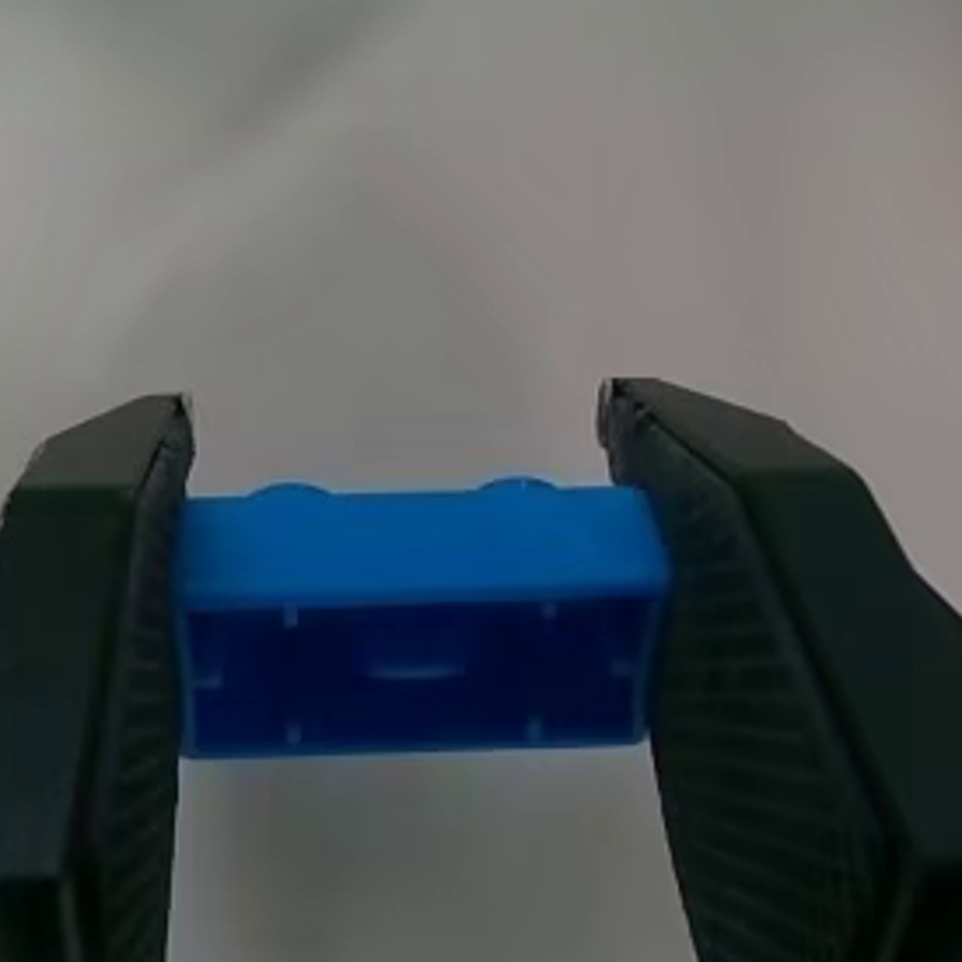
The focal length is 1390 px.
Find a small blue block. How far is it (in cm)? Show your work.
Position in the image: (414, 627)
Opposite edges: (184, 622), (656, 615)
Size in the image = √((656 - 184)² + (622 - 615)²) = 472 px
Real size ≈ 2.8 cm
Depth = focal length · real size / size in the image = 1390 · 2.8 / 472 = 8.2 cm
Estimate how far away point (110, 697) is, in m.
0.065
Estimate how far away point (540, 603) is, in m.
0.082
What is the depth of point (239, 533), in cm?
8.5
